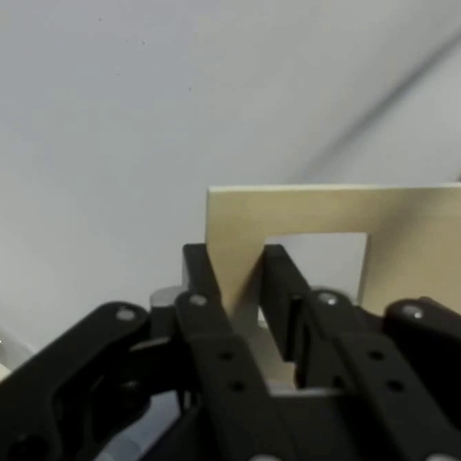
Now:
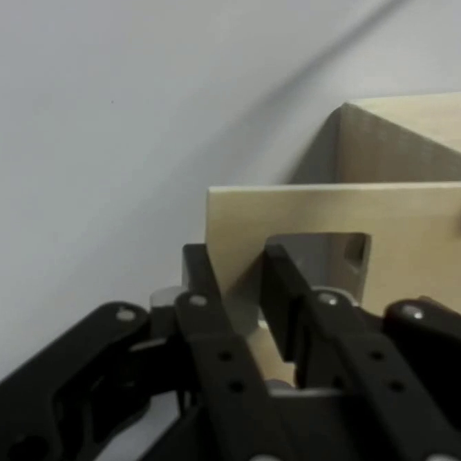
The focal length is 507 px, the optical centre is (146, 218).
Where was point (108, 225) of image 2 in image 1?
hidden
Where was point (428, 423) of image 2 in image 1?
on the gripper
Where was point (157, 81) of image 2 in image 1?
[332, 182]
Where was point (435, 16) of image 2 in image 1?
out of view
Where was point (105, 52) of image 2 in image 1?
[281, 162]
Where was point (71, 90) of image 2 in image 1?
hidden
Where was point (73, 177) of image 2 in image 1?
hidden
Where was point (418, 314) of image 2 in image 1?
on the gripper
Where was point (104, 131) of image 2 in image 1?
hidden
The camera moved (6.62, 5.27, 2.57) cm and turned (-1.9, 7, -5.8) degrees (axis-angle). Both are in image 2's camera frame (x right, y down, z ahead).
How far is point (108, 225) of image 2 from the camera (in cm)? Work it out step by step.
Same point in image 1: hidden, so can't triangulate
Depth by eye ≈ 30.8 cm
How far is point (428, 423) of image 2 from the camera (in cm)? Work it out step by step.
Same point in image 1: it moves with the camera, so can't triangulate
Depth by eye ≈ 7.7 cm
